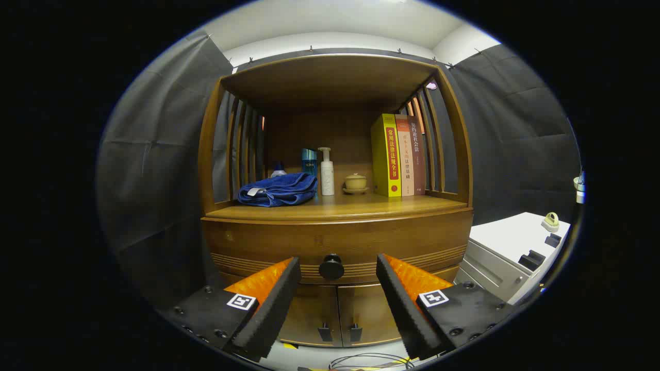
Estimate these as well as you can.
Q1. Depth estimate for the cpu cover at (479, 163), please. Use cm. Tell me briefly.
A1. I can't tell, because I don't see any cpu cover.

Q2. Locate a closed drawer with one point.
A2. (338, 242)

